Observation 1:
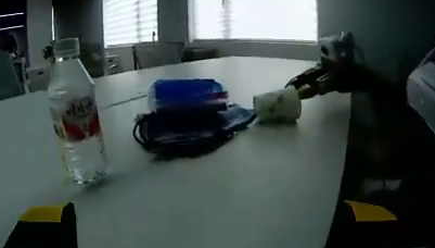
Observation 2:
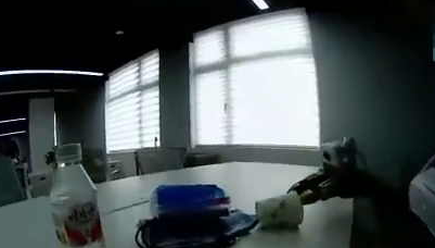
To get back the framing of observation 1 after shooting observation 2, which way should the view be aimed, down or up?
down
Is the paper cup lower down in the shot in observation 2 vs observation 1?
yes
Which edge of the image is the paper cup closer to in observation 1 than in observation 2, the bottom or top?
top
